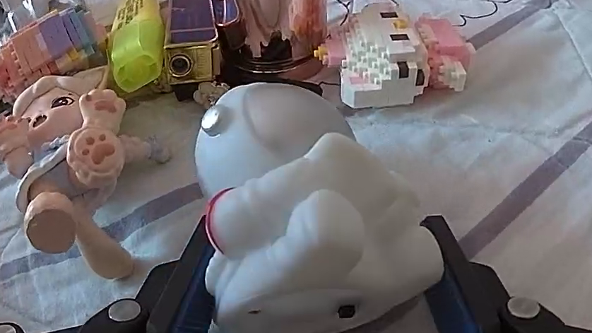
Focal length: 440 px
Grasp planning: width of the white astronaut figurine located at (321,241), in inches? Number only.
1.6

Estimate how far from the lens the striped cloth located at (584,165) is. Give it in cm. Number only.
13.0

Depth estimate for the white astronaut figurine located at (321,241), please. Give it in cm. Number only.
7.5

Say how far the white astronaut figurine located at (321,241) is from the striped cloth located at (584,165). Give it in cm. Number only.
10.6

